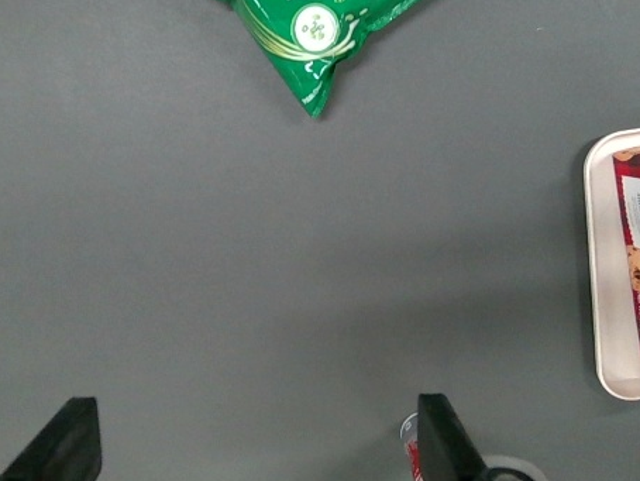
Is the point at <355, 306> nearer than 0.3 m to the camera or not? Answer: No.
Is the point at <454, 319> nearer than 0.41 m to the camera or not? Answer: No.
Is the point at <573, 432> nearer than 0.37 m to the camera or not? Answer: No.
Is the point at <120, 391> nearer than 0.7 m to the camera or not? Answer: Yes.
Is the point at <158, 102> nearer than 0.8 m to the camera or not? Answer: Yes.
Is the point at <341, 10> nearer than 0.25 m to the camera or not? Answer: No.
